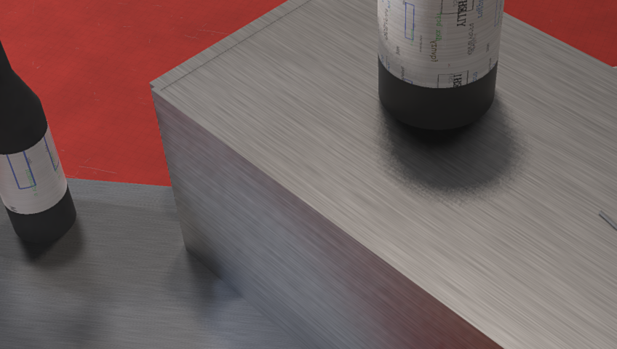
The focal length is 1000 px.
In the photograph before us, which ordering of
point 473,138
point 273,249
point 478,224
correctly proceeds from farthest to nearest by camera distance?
1. point 273,249
2. point 473,138
3. point 478,224

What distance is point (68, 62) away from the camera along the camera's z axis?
112.8 centimetres

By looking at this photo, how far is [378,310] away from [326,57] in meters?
0.219

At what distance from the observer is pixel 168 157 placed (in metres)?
0.829

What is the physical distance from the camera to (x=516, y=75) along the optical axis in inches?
30.27

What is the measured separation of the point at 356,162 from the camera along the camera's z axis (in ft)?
2.333

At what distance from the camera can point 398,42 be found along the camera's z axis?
0.690 m

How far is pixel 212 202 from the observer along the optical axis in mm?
811

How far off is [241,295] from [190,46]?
37.1cm

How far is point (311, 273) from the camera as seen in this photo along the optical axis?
29.16 inches

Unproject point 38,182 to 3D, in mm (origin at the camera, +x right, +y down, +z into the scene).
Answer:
(-239, 7, 885)

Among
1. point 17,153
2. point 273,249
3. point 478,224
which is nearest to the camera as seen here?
point 478,224

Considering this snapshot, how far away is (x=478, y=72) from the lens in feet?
2.302

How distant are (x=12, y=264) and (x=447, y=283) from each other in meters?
0.461

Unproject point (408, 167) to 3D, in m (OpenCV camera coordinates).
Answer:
(0.071, -0.005, 0.705)

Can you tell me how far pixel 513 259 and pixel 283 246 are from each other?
0.187m

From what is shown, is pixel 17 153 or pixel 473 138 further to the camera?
pixel 17 153

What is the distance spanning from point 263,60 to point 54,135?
338 millimetres

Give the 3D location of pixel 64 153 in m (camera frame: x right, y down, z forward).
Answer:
(-0.250, -0.021, 1.021)

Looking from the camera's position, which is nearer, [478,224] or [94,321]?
[478,224]

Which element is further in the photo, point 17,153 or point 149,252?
point 149,252

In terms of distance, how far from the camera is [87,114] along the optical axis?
1062mm

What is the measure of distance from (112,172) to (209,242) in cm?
18.4
